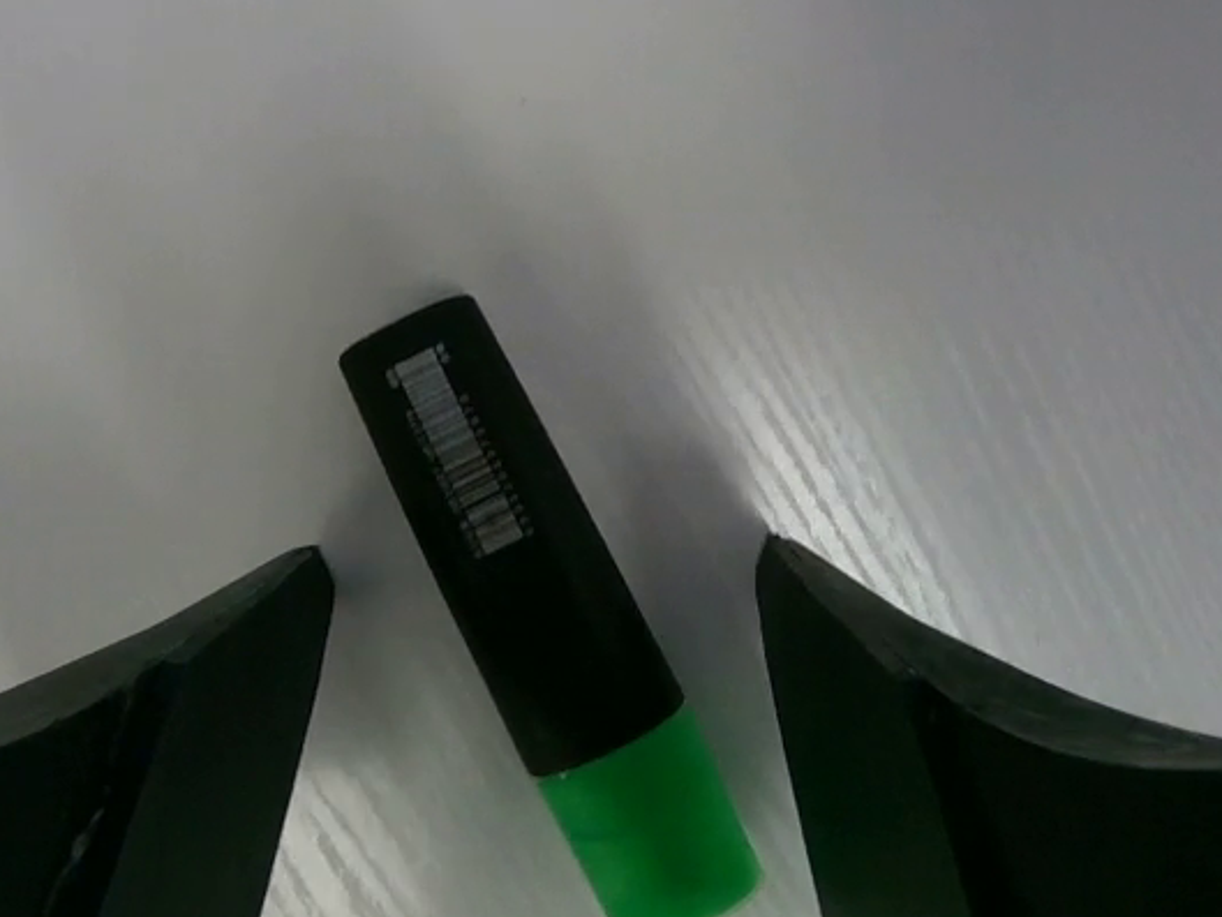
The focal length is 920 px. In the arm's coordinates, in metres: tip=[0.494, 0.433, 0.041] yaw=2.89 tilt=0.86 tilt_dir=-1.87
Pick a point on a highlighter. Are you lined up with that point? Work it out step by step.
Highlighter: at (583, 687)
Where the gripper would land if lowered vertically: (543, 558)
Error right in the picture ≈ 0.005 m
Error up in the picture ≈ -0.017 m
Picture right, in the arm's axes = (cos(yaw), sin(yaw)) = (cos(2.89), sin(2.89)) = (-0.969, 0.249)
Picture up, in the arm's axes = (-sin(yaw), cos(yaw)) = (-0.249, -0.969)
Move = error right * picture right + error up * picture up = 0.005 * (-0.969, 0.249) + (-0.017) * (-0.249, -0.969) = (-0.001, 0.018) m
New position = tip + move = (0.494, 0.433) + (-0.001, 0.018) = (0.493, 0.451) m
Distance to move = sqrt((-0.001)^2 + 0.018^2) = 0.018 m
Lined up (within 0.02 m)? 0.018 < 0.02, so yes
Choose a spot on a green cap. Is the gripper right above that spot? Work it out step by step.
Green cap: at (645, 814)
Where the gripper would land if lowered vertically: (543, 558)
Error right in the picture ≈ 0.015 m
Error up in the picture ≈ -0.037 m
Picture right, in the arm's axes = (cos(yaw), sin(yaw)) = (cos(2.89), sin(2.89)) = (-0.969, 0.249)
Picture up, in the arm's axes = (-sin(yaw), cos(yaw)) = (-0.249, -0.969)
Move = error right * picture right + error up * picture up = 0.015 * (-0.969, 0.249) + (-0.037) * (-0.249, -0.969) = (-0.005, 0.040) m
New position = tip + move = (0.494, 0.433) + (-0.005, 0.040) = (0.489, 0.473) m
Distance to move = sqrt((-0.005)^2 + 0.040^2) = 0.040 m
Lined up (within 0.02 m)? 0.040 >= 0.02, so no
